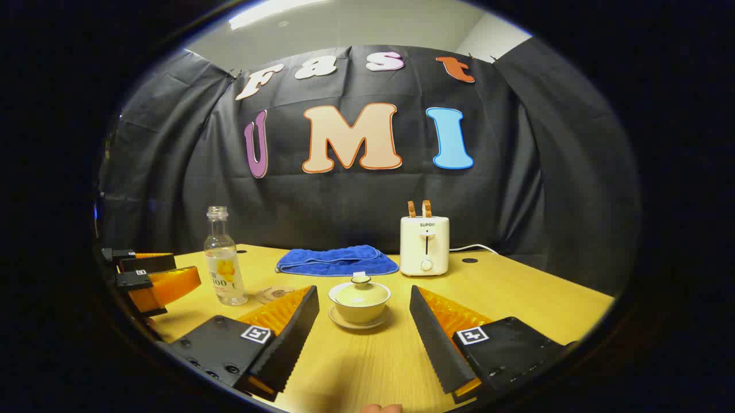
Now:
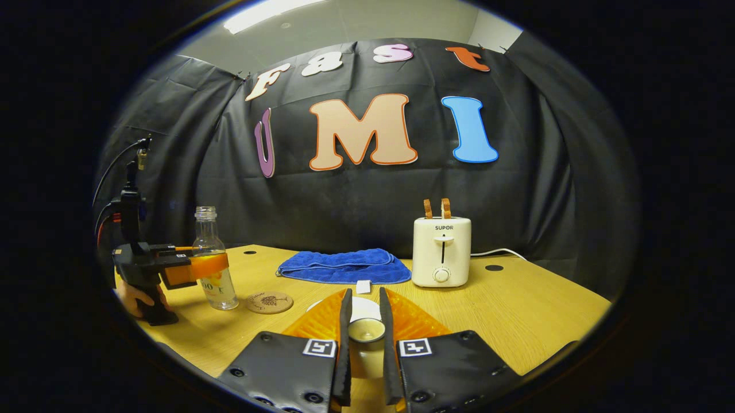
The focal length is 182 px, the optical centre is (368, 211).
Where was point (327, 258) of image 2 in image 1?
[320, 254]
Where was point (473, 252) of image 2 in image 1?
[451, 247]
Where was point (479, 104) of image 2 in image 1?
[460, 115]
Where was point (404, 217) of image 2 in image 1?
[388, 217]
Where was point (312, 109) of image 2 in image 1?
[306, 113]
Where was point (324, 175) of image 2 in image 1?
[315, 177]
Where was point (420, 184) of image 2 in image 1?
[403, 188]
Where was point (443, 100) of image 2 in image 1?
[428, 110]
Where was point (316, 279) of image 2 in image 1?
[315, 273]
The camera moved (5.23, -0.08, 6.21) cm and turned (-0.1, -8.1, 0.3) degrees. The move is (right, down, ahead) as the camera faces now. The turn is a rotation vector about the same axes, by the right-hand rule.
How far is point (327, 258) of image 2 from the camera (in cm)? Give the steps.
Same point in image 1: (320, 254)
Lens distortion: too large to triangulate
Depth by eye ≈ 55.2 cm
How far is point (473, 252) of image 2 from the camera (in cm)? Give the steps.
Same point in image 1: (451, 247)
Lens distortion: too large to triangulate
Depth by eye ≈ 55.8 cm
